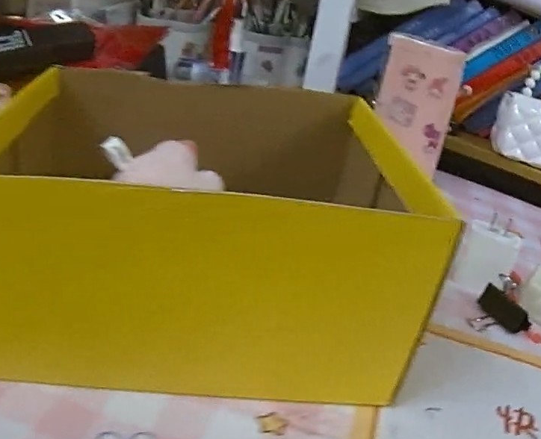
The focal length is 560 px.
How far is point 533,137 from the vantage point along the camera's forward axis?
0.667 m

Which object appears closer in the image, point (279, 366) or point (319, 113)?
point (279, 366)

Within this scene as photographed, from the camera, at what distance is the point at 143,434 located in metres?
0.251

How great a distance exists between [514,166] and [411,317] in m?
0.502

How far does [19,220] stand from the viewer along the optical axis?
0.733ft

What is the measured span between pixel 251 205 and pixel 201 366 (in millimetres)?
93

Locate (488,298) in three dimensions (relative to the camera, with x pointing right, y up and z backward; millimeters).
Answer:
(169, -55, -408)

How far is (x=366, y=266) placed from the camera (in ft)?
0.814

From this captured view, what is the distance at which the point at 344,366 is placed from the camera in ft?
0.909

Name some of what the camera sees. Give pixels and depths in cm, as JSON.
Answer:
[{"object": "open yellow box", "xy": [188, 286], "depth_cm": 24.6}]

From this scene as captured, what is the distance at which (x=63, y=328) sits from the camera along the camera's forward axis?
253 millimetres

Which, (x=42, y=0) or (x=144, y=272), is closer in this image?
(x=144, y=272)

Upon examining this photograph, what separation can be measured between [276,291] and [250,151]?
207 mm

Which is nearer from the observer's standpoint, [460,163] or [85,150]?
[85,150]

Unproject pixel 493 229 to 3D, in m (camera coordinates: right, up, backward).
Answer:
(0.180, -0.002, -0.431)

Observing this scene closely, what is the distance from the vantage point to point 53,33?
669mm

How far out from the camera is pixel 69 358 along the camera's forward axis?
0.261 metres

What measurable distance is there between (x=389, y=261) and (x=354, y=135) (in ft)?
0.656
